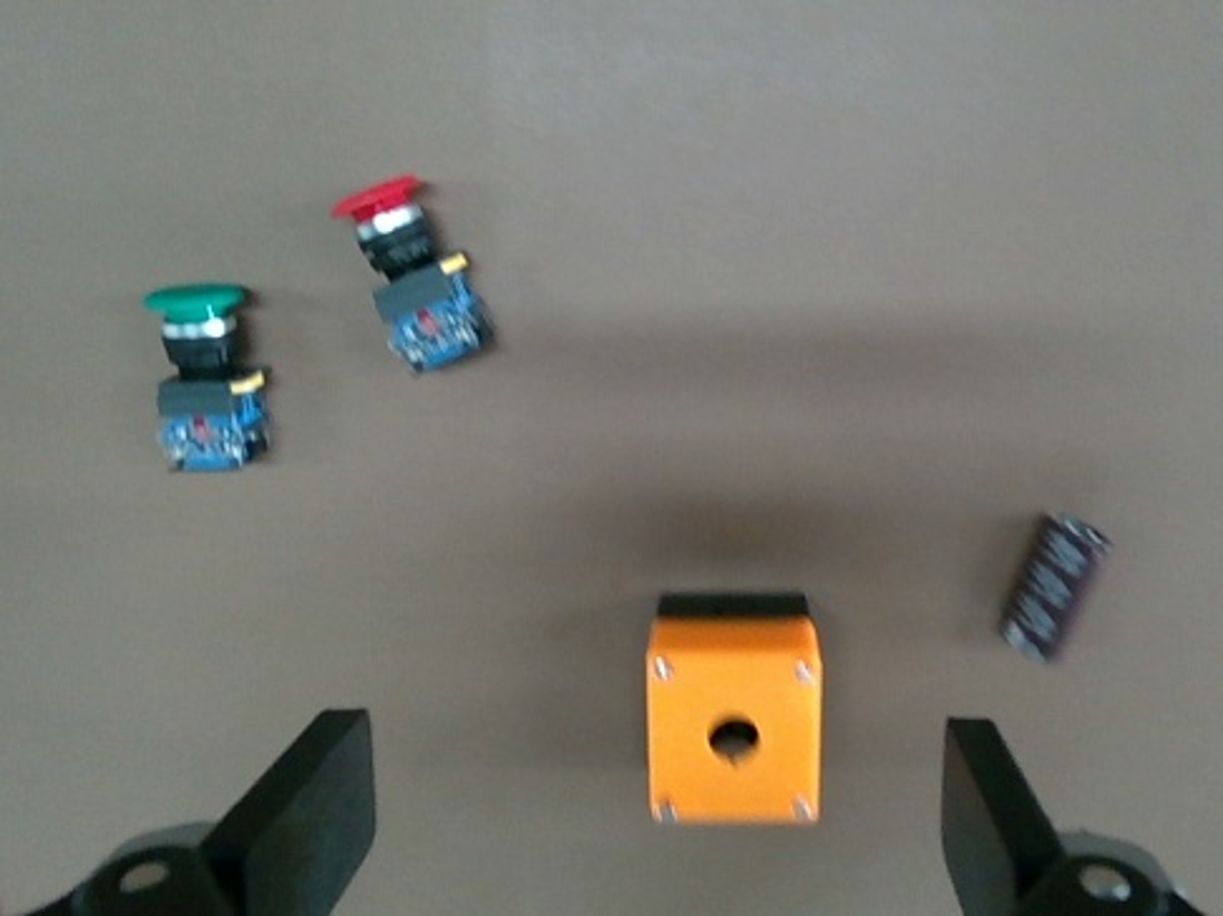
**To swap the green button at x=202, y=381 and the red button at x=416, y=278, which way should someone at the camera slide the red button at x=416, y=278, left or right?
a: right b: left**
b

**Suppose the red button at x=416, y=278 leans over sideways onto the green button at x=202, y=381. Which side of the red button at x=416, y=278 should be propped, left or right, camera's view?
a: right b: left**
b

